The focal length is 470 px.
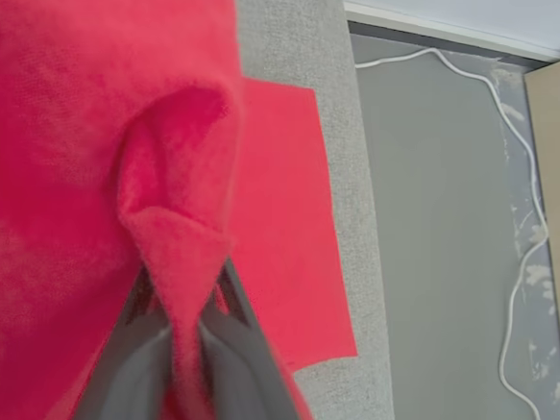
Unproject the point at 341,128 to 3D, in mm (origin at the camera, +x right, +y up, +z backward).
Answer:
(39, 54, -321)

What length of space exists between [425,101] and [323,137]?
2.154ft

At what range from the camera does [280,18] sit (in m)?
0.310

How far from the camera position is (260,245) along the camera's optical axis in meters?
0.252

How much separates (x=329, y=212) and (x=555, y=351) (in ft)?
2.927

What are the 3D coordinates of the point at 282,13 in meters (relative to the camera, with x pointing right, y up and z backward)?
(0.002, 0.129, -0.313)

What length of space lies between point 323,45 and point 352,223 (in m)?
0.124

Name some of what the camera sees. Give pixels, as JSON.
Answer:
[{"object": "white cable", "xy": [546, 234]}]

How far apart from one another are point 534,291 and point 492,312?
118 millimetres

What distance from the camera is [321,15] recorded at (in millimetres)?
338

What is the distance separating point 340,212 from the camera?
304 mm

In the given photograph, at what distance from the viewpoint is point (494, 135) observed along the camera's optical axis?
98.7 centimetres

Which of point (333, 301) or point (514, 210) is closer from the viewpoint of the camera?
point (333, 301)

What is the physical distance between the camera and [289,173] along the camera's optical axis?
27.7 cm

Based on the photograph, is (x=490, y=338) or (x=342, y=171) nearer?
(x=342, y=171)

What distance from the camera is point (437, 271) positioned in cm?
86.5

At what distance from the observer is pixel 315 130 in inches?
11.77
